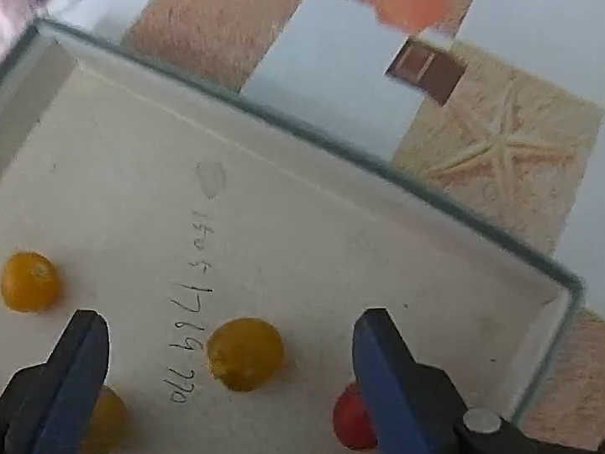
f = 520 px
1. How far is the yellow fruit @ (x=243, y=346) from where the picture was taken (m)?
It's about 0.139 meters away.
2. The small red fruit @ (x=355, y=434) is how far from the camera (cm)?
It's 12.5 centimeters away.
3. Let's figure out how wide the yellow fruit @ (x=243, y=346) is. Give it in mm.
I'd estimate 22 millimeters.
